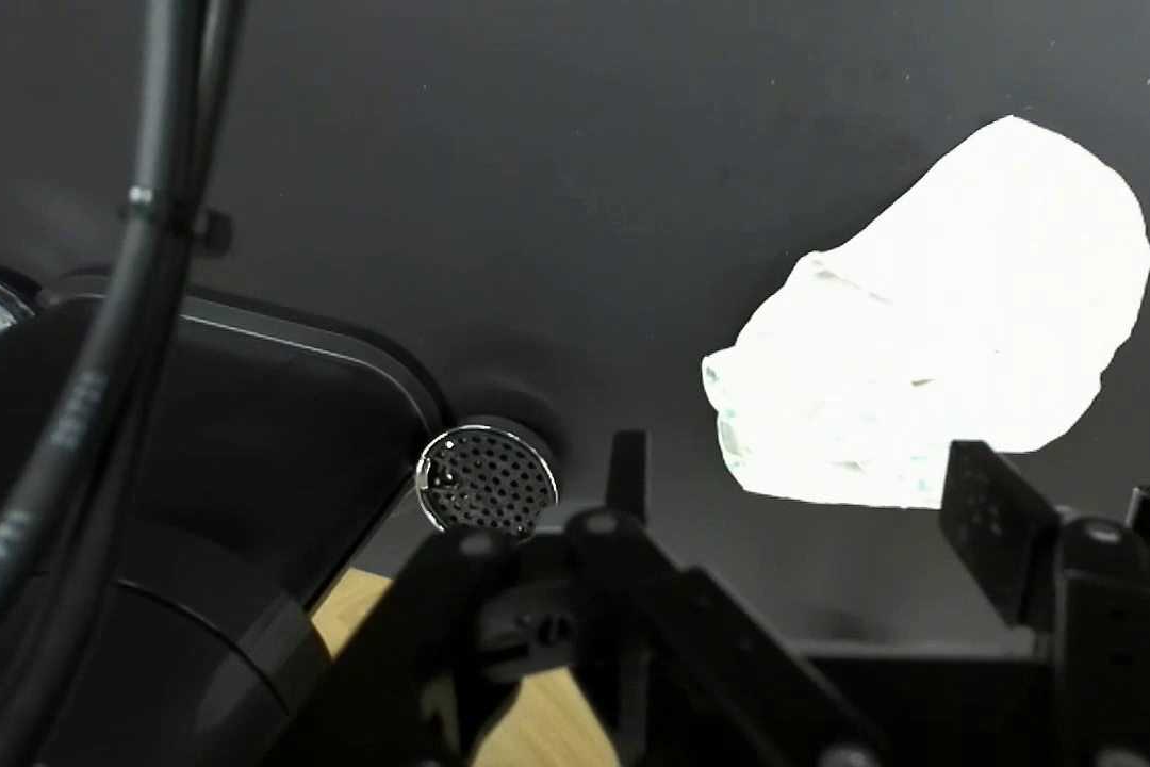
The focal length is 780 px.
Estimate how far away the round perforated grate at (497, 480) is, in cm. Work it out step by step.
Physical span ~ 8.7 cm
Endpoints: (416, 473), (555, 485)
Apparent span = sqrt((555 - 416)**2 + (485 - 473)**2) = 140 px
Distance = focal length * physical span / apparent span = 780 * 8.7 / 140 = 48.5 cm
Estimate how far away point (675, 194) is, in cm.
42.2
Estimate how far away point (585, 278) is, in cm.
44.9
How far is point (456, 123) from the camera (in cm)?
41.9
